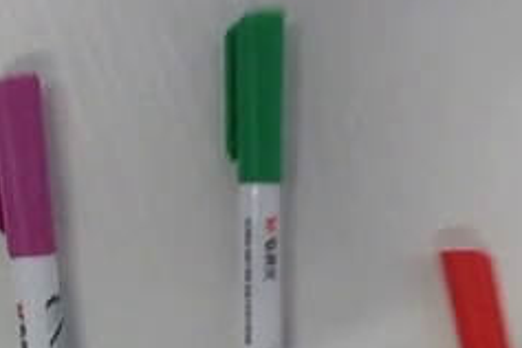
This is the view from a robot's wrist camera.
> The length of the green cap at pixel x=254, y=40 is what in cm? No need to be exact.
4 centimetres
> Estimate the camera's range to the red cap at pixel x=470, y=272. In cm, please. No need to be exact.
22 centimetres
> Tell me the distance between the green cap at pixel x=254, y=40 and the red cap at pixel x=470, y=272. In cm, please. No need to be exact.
8 centimetres
